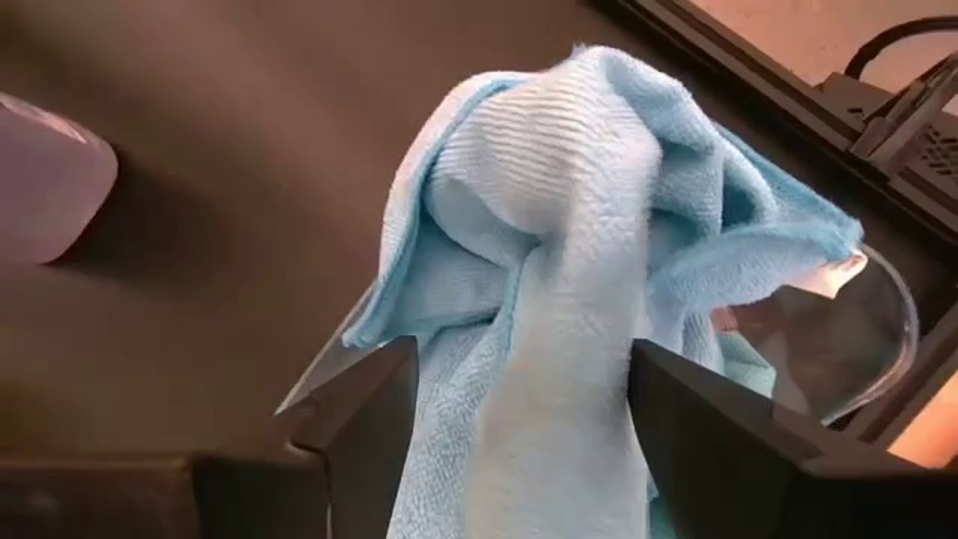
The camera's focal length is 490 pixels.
Measured at the fingertips, my distance to the blue towel at (593, 219) is 34 mm.
